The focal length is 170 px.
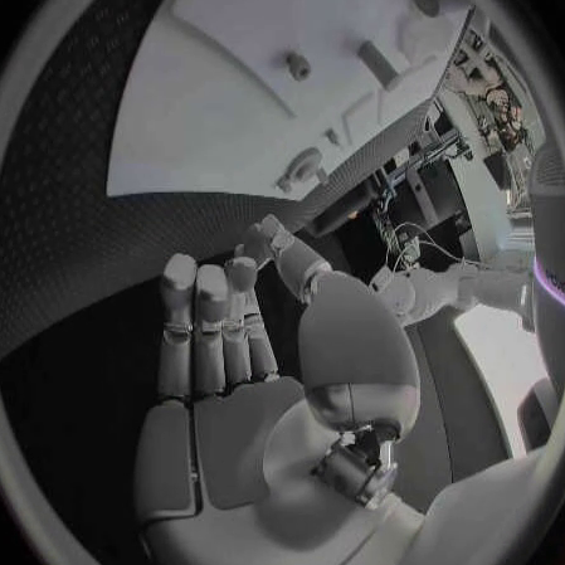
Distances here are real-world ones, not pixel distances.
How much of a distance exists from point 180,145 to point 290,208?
0.355 m

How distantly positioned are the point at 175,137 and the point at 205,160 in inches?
1.64

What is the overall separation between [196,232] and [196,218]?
3.4 centimetres

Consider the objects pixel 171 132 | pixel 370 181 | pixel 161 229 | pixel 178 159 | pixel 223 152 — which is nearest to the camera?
pixel 171 132

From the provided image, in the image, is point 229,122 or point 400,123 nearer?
point 229,122

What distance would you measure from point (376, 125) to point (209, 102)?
0.297m

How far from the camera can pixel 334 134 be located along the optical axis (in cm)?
19.3

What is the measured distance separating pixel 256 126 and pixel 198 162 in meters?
0.059

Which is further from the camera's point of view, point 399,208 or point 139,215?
point 399,208

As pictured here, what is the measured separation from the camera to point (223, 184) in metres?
0.179

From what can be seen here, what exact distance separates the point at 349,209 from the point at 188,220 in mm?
1552

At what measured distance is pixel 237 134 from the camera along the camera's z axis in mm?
125

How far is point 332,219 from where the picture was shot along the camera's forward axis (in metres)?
1.544

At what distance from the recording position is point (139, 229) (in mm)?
140

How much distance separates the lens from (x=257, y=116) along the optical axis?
120 mm

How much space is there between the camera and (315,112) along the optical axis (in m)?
0.150

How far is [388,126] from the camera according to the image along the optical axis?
26.3 centimetres

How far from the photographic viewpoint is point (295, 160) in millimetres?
220

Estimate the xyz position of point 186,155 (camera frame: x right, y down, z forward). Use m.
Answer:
(-0.077, -0.083, 0.110)

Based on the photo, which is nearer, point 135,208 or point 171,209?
point 135,208

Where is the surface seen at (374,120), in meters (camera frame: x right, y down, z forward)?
(0.153, -0.215, 0.209)

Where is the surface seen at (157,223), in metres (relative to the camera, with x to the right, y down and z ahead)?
(-0.140, -0.054, 0.156)

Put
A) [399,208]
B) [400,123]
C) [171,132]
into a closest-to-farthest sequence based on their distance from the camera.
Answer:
[171,132] < [400,123] < [399,208]
